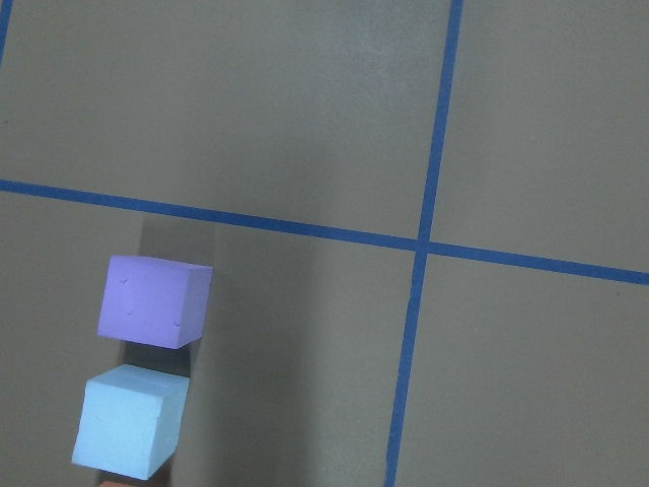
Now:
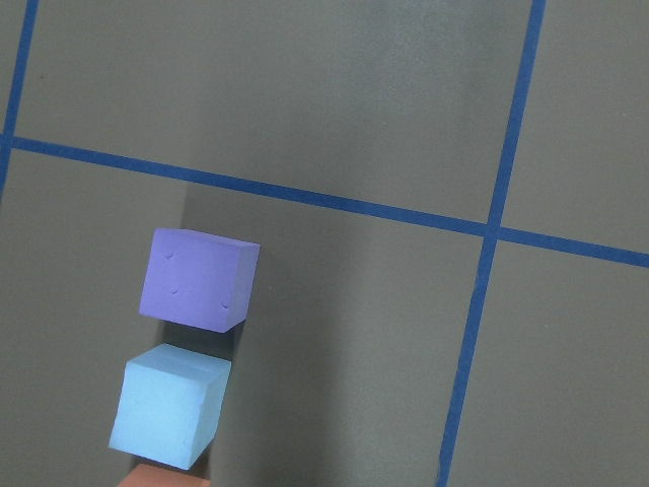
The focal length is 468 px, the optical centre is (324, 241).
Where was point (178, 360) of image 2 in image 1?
[138, 378]
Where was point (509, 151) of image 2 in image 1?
[433, 174]
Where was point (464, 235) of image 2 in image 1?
[398, 251]
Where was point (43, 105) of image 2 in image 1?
[7, 146]
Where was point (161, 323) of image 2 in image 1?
[121, 344]
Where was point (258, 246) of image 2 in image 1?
[210, 268]
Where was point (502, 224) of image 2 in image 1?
[431, 239]
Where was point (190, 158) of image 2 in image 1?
[146, 191]
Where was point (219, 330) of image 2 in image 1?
[172, 346]
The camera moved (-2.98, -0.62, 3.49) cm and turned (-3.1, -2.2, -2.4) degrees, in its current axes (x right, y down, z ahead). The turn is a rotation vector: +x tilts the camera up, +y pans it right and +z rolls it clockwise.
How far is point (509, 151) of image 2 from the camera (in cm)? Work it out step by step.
In image 1: (433, 174)
Lens distortion: small
Without the rotation = (433, 174) rotated by (3.1, 2.2, 2.4) degrees = (457, 152)
Parallax in x = 457 - 509 = -52 px
Pixels from centre = 457 - 324 = 133 px
Depth = (focal length * move right - pixels from centre * move ahead) / parallax = (468 * (-2.98) - 133 * 3.49) / (-52) = (-1394.64 - 464.17) / (-52) = -1858.81 / (-52) = 35.7 cm
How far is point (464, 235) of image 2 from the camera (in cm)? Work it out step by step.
In image 1: (398, 251)
Lens distortion: small
Without the rotation = (398, 251) rotated by (3.1, 2.2, 2.4) degrees = (417, 229)
Parallax in x = 417 - 464 = -47 px
Pixels from centre = 417 - 324 = 93 px
Depth = (focal length * move right - pixels from centre * move ahead) / parallax = (468 * (-2.98) - 93 * 3.49) / (-47) = (-1394.64 - 324.57) / (-47) = -1719.21 / (-47) = 36.6 cm
